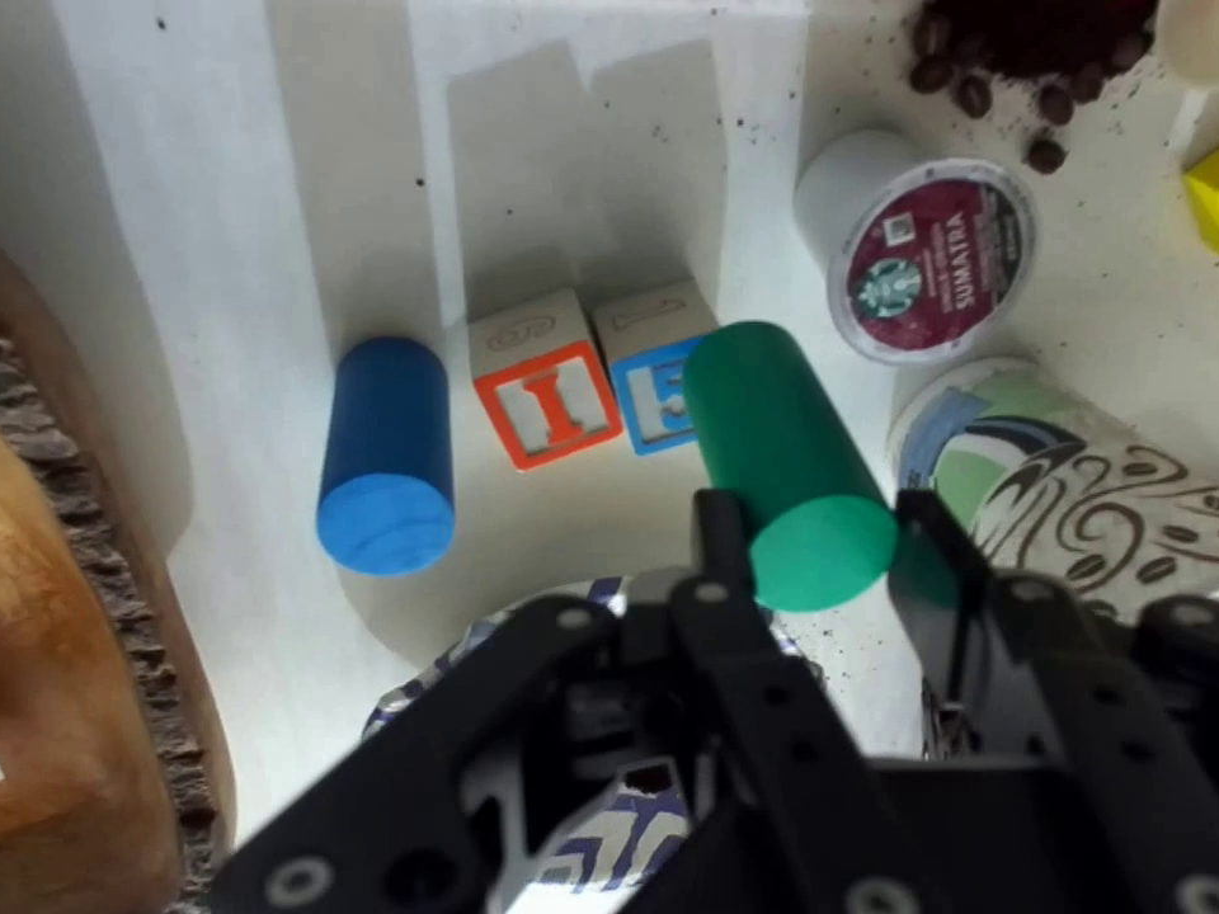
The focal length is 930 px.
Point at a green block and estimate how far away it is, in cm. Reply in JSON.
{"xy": [781, 446], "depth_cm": 16.6}
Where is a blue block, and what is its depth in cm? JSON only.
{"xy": [384, 458], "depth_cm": 19.7}
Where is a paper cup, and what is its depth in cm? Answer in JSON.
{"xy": [1133, 495], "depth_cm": 21.2}
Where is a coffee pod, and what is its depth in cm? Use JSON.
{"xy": [930, 259], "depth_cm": 20.4}
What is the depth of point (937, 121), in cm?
23.5
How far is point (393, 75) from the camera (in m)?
0.20
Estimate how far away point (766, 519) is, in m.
0.15
